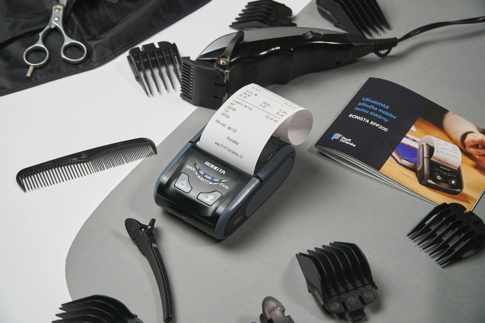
Along its longest axis, the fine-tooth comb @ (84, 163) measures 0.122m.
Along its longest axis, the black hair clipper measures 0.200m.
To grasp the printed receipt paper @ (253, 125), the gripper must open about 0.068m.
A gripper closing on the thermal receipt printer @ (220, 186) needs an opening of about 0.085m.
Edge to edge, the black hair clipper spans 0.051m.
The black hair clipper appears at a camera distance of 0.627m.
